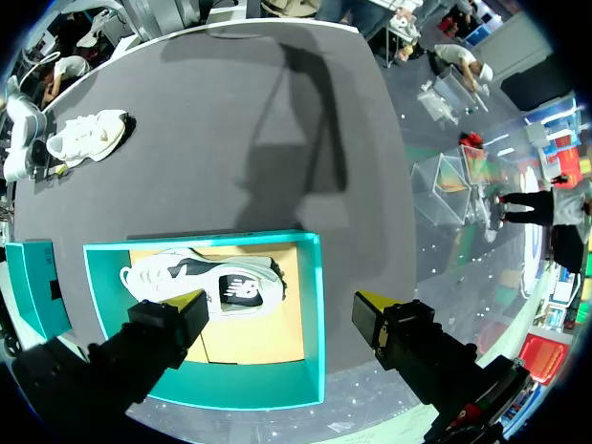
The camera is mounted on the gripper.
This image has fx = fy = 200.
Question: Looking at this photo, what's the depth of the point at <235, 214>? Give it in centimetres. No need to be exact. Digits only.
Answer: 36

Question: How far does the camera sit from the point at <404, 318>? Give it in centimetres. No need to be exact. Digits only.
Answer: 7

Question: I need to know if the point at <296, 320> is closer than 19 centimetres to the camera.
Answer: No

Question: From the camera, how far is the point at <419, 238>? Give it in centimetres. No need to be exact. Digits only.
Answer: 133

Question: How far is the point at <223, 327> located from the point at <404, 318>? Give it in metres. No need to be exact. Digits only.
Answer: 0.38

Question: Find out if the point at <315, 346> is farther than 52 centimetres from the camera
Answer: No

